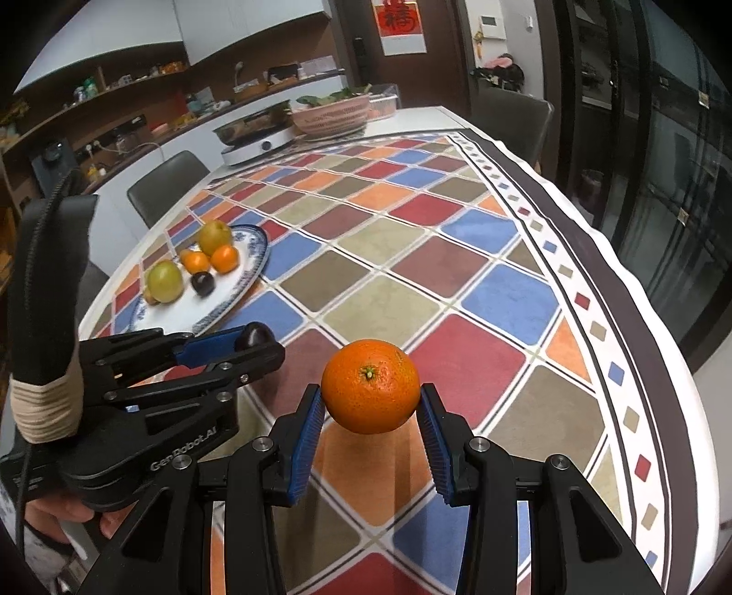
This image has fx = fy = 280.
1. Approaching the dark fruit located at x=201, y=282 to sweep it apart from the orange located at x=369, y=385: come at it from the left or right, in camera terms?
Right
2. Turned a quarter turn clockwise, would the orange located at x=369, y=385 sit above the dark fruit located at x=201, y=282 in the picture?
No
